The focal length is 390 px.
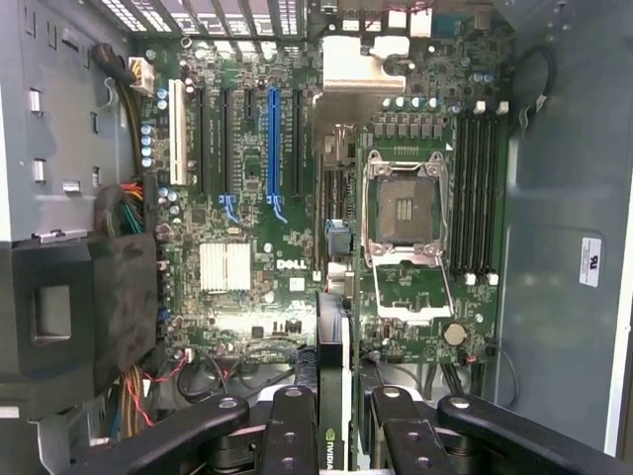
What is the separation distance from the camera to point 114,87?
0.980 ft

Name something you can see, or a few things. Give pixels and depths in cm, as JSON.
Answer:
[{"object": "flat black gpu", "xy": [333, 345], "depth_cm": 12.9}, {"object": "green motherboard", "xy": [247, 248], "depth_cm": 34.1}]

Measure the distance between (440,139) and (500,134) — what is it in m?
0.054

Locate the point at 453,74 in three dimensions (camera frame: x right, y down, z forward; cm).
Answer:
(12.0, -14.5, 33.6)

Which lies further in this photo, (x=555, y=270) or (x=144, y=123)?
(x=144, y=123)

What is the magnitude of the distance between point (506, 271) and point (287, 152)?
221mm

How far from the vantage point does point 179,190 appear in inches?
13.34

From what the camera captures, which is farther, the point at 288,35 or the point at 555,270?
the point at 288,35

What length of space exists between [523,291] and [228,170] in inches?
10.56

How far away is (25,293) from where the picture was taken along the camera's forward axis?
0.669ft

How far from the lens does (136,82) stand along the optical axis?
0.307 m

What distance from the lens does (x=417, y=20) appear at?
0.302 m

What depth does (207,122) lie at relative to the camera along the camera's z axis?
1.091 ft

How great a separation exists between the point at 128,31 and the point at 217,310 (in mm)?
244

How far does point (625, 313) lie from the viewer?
0.207 m

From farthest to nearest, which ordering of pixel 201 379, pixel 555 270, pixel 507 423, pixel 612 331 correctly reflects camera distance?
pixel 201 379
pixel 555 270
pixel 612 331
pixel 507 423

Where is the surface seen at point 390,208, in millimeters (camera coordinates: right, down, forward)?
(66, -30, 344)

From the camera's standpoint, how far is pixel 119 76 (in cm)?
27.8
